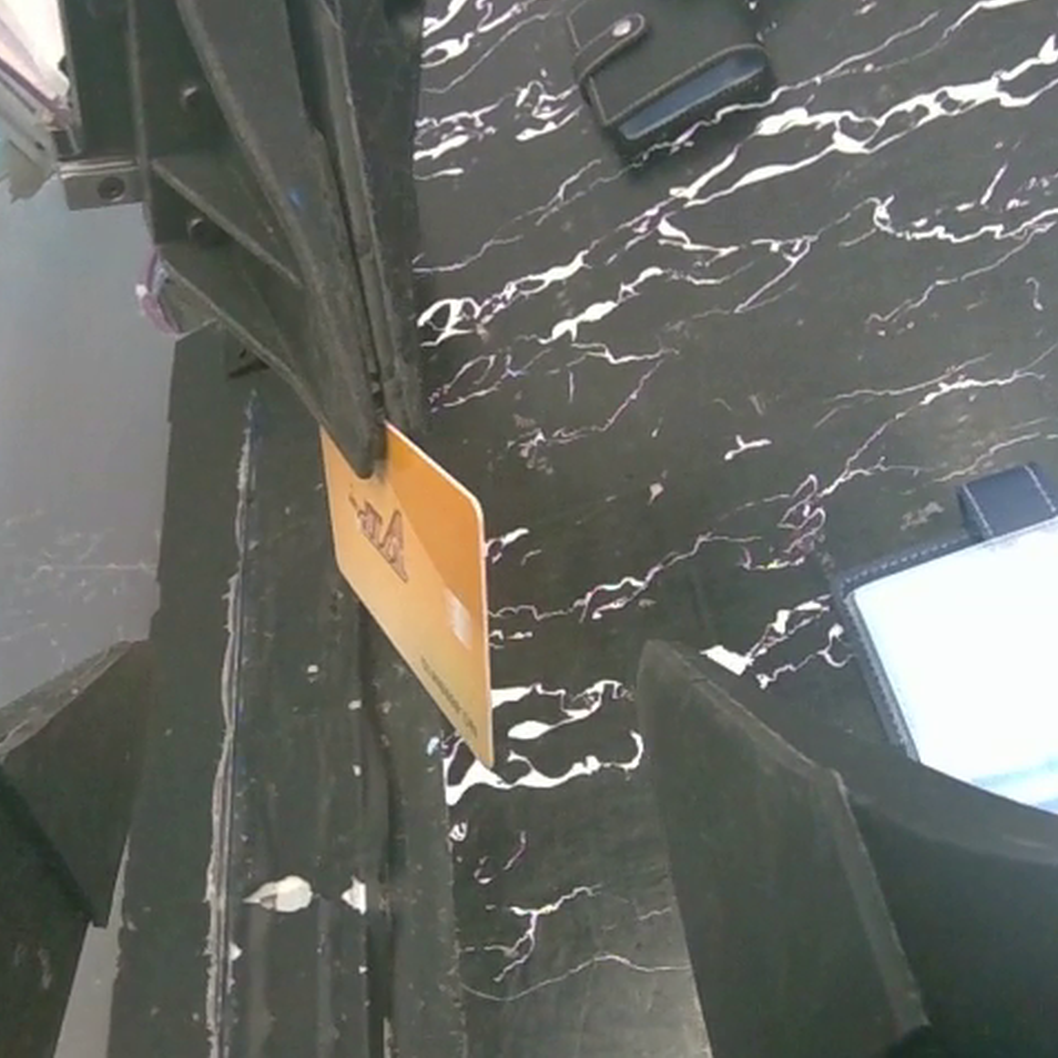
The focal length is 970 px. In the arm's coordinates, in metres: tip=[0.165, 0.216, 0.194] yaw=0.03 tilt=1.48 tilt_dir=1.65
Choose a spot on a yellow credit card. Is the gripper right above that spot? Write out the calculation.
Yellow credit card: pixel (402, 513)
Spot straight below the gripper: (465, 712)
Gap right in the picture ~ -0.005 m
Gap up in the picture ~ 0.036 m
Picture right, in the arm's axes = (cos(yaw), sin(yaw)) = (cos(0.03), sin(0.03)) = (1.000, 0.030)
Picture up, in the arm's axes = (-sin(yaw), cos(yaw)) = (-0.030, 1.000)
Move = gap right * picture right + gap up * picture up = -0.005 * (1.000, 0.030) + 0.036 * (-0.030, 1.000) = (-0.006, 0.036) m
New position = tip + move = (0.165, 0.216) + (-0.006, 0.036) = (0.159, 0.252) m
Distance to move = sqrt((-0.006)**2 + 0.036**2) = 0.036 m
Lined up (within 0.02 m)? 0.036 >= 0.02, so no
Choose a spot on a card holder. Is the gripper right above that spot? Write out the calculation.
Card holder: pixel (670, 54)
Spot straight below the gripper: (465, 712)
Gap right in the picture ~ 0.059 m
Gap up in the picture ~ 0.350 m
Picture right, in the arm's axes = (cos(yaw), sin(yaw)) = (cos(0.03), sin(0.03)) = (1.000, 0.030)
Picture up, in the arm's axes = (-sin(yaw), cos(yaw)) = (-0.030, 1.000)
Move = gap right * picture right + gap up * picture up = 0.059 * (1.000, 0.030) + 0.350 * (-0.030, 1.000) = (0.049, 0.352) m
New position = tip + move = (0.165, 0.216) + (0.049, 0.352) = (0.214, 0.568) m
Distance to move = sqrt(0.049**2 + 0.352**2) = 0.355 m
Lined up (within 0.02 m)? 0.355 >= 0.02, so no
